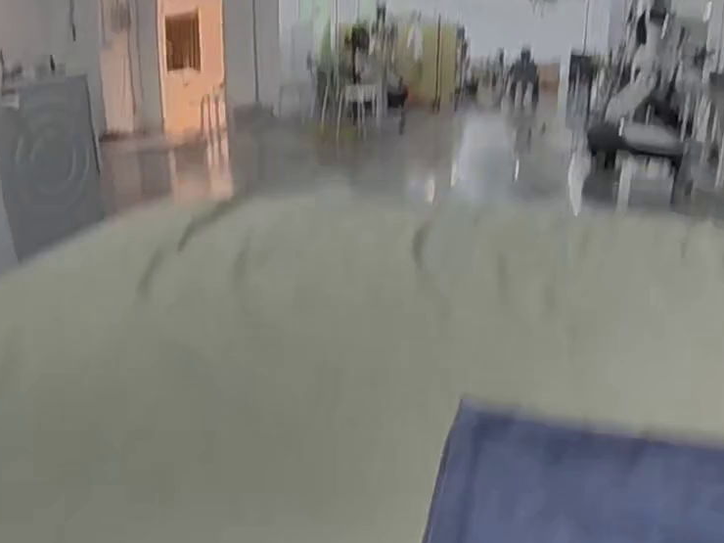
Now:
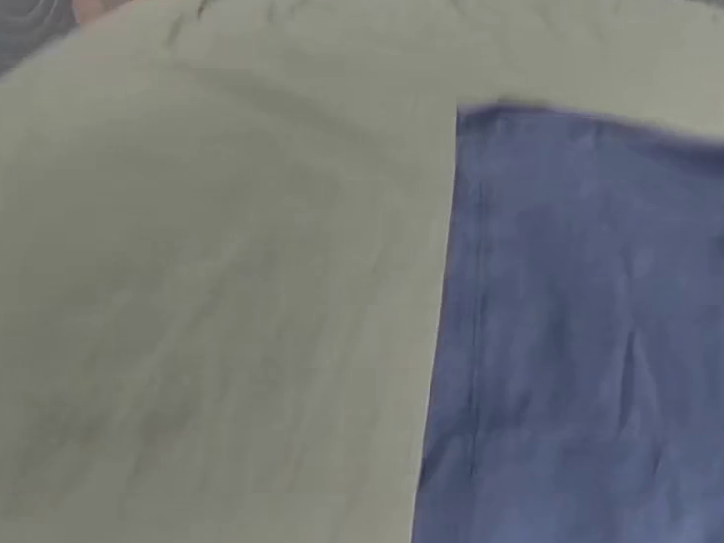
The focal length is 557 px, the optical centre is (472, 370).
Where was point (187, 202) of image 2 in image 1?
[106, 504]
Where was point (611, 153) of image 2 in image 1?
[513, 470]
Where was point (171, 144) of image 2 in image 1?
[109, 426]
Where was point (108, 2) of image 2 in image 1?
[140, 182]
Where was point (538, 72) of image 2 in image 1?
[469, 354]
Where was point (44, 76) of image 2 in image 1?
[33, 296]
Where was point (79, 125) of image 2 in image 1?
[43, 376]
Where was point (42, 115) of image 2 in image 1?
[18, 351]
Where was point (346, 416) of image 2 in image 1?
out of view
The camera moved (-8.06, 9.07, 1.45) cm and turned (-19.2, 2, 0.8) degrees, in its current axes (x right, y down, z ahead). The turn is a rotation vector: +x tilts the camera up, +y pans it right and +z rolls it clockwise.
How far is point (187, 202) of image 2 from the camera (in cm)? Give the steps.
Match in image 1: (106, 504)
Lens distortion: too large to triangulate
Depth by eye ≈ 30.7 cm
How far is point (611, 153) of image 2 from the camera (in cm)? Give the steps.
Match in image 1: (513, 470)
Lens distortion: too large to triangulate
Depth by eye ≈ 35.6 cm
